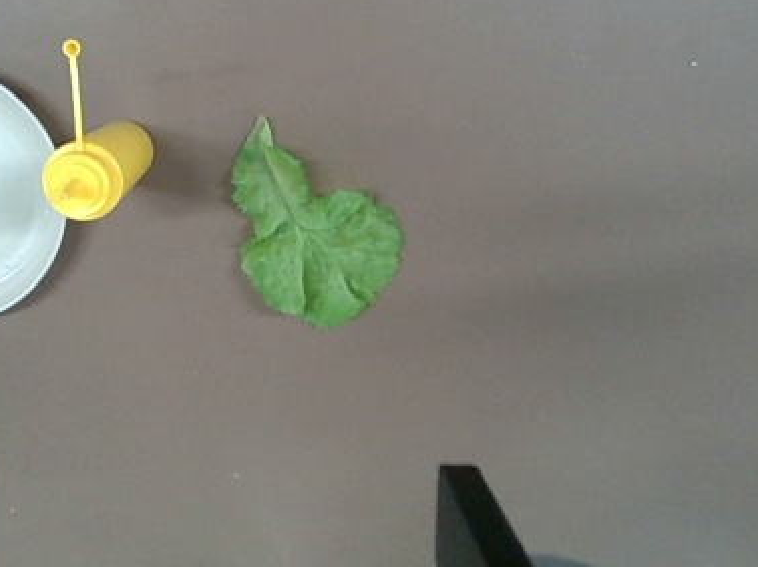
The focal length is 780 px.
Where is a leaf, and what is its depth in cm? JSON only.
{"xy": [324, 256], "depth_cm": 60.3}
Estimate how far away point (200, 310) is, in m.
0.618
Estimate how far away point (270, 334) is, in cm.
62.3
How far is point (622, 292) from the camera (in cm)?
61.7
